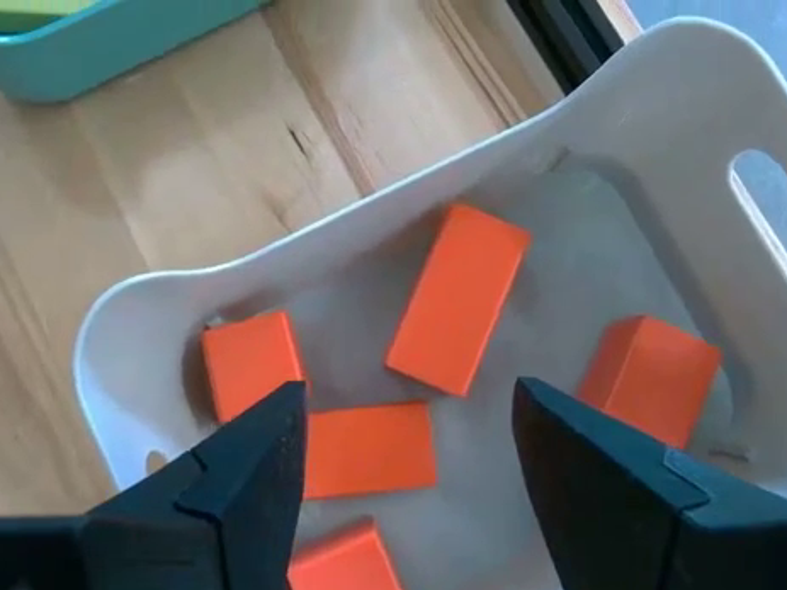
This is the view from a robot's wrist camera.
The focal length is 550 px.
Where is the white bin at pixel (616, 162) left-right relative to the gripper fingers, and how far in centimetres? Count left as positive.

-8.6

Which way to the orange-red bar at pixel (468, 272) from the tool tip, left or right?

right

remaining TCP advance to the orange-red bar at pixel (468, 272) in centimetres?

8.1

On the wrist camera, does the arm need to shift up or down to be pointed dead at the white bin at pixel (616, 162)?

up

What is the depth gap between the gripper fingertips and the white bin at pixel (616, 162), along the approach direction only in centimetres?

12.1

